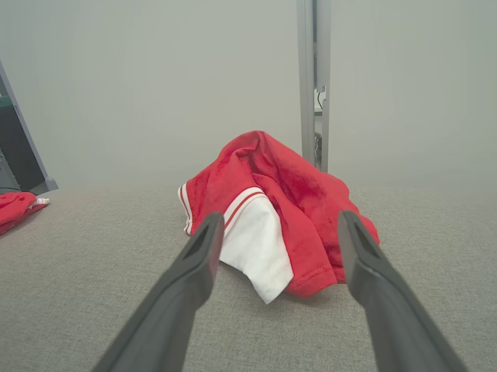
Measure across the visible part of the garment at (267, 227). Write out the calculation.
Physical size ≈ 13.3 cm
Edge pixels: (233, 266), (318, 170)
Size in pixels = √((318 - 233)² + (266 - 170)²) = 128 px
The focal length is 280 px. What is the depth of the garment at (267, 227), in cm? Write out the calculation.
Depth = focal length × physical size / size in pixels = 280 × 13.3 / 128 = 29.1 cm
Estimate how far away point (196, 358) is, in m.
0.213
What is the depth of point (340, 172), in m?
0.797
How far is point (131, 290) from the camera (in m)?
0.278
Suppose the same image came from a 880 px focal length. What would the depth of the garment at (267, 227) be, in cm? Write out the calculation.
Depth = focal length × physical size / size in pixels = 880 × 13.3 / 128 = 91.4 cm
